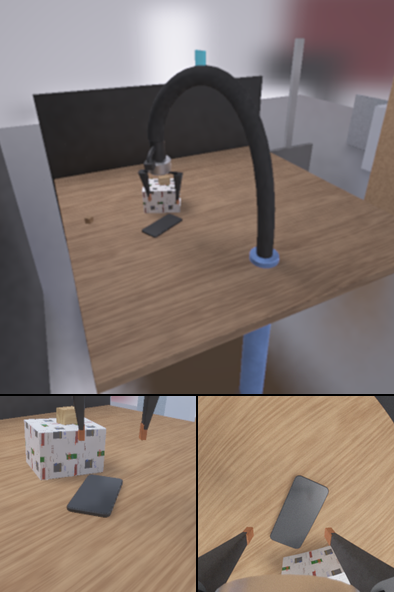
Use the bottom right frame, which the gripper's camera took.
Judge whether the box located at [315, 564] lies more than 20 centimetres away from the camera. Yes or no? Yes.
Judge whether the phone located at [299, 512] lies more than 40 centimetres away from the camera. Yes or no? No.
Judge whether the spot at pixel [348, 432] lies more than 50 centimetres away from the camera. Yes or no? No.
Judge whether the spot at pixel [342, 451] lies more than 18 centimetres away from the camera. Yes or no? Yes.
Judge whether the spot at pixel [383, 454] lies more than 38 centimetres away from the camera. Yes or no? No.
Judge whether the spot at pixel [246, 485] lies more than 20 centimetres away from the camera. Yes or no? Yes.
